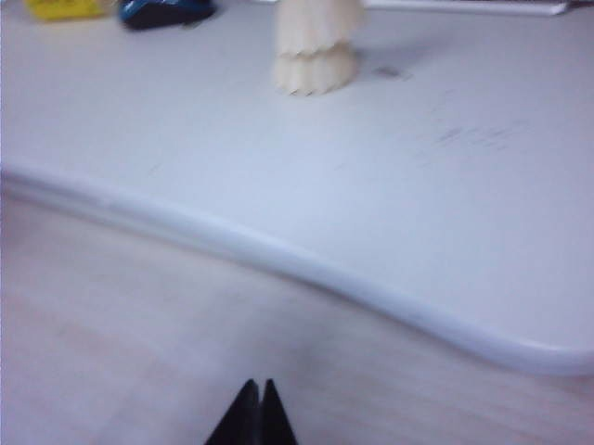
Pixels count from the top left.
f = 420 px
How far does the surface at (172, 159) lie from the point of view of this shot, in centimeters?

25.7 cm.

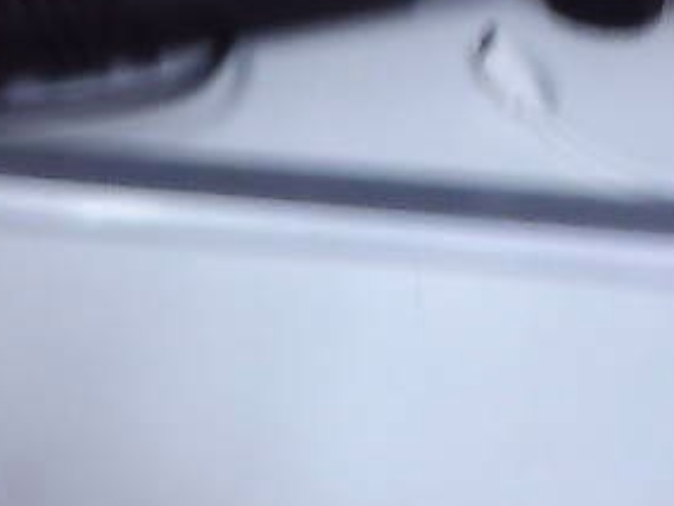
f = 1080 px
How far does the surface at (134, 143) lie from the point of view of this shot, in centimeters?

26.2 cm.

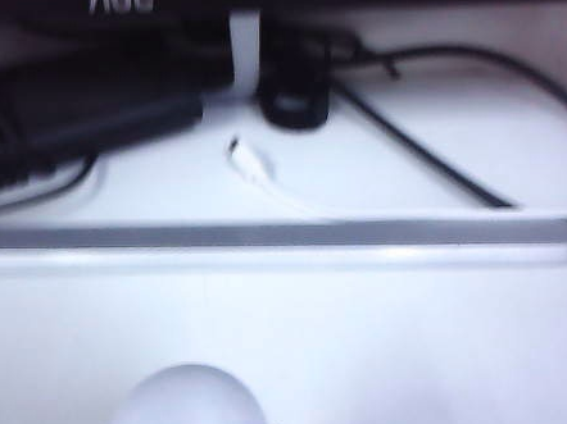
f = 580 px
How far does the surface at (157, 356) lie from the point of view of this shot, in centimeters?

19.9 cm.

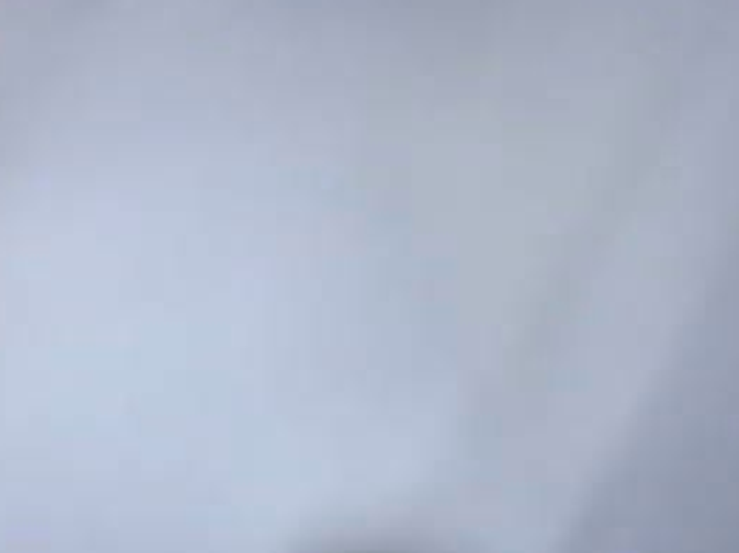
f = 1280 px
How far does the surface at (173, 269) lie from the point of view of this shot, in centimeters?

11.1 cm.

